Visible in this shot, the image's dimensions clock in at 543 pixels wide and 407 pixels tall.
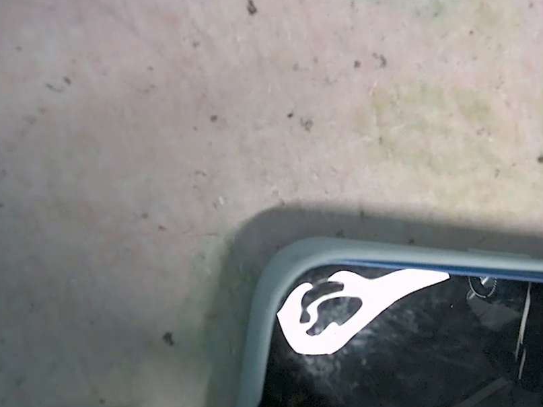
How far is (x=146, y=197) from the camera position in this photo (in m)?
0.084

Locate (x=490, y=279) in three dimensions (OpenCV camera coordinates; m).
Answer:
(0.047, 0.015, 0.095)

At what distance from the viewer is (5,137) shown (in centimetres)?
7.6

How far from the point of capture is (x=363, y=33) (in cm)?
9.3

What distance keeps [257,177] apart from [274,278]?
19 mm

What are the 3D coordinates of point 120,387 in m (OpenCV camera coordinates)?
(-0.029, 0.033, 0.087)

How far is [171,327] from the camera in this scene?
8.8 centimetres

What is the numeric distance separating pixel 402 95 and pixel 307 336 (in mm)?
52

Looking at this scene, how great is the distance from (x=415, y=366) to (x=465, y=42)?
0.220ft

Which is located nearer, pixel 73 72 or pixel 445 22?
pixel 73 72

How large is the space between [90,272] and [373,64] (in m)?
0.067

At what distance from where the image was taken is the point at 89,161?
0.080 meters

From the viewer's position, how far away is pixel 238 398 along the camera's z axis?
90 mm

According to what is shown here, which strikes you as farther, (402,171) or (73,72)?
(402,171)

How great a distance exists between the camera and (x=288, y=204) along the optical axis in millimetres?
93

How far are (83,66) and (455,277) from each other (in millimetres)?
80

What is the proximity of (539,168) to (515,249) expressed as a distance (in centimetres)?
2.0

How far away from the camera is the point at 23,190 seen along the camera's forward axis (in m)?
0.078

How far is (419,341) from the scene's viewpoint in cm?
9.2

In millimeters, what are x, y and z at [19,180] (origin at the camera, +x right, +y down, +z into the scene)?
(-42, -3, 78)
